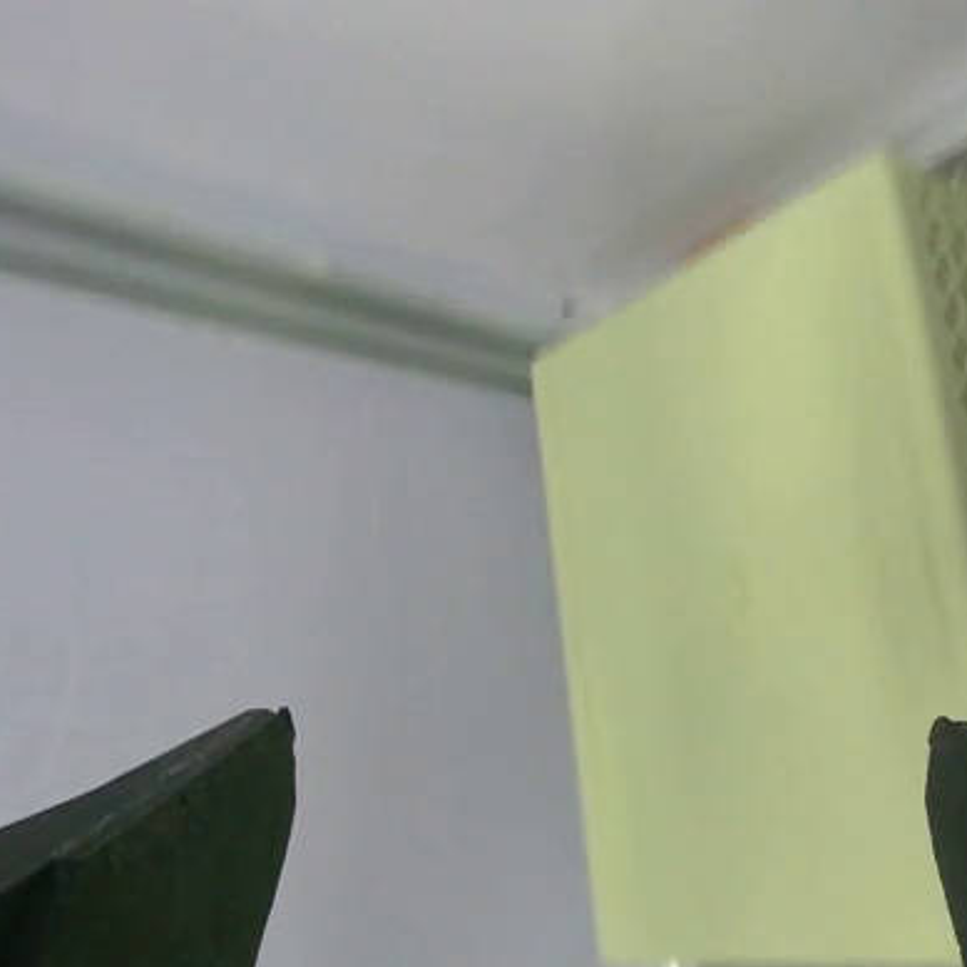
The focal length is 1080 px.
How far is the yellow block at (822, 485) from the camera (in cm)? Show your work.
Real size: about 25.7 cm
Endpoints: (785, 210), (889, 966)
Apparent size = sqrt((889 - 785)^2 + (966 - 210)^2) = 763 px
Depth = focal length * real size / apparent size = 1080 * 25.7 / 763 = 36.4 cm
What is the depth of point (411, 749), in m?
0.52
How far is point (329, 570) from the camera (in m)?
0.51
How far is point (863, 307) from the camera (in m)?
0.35
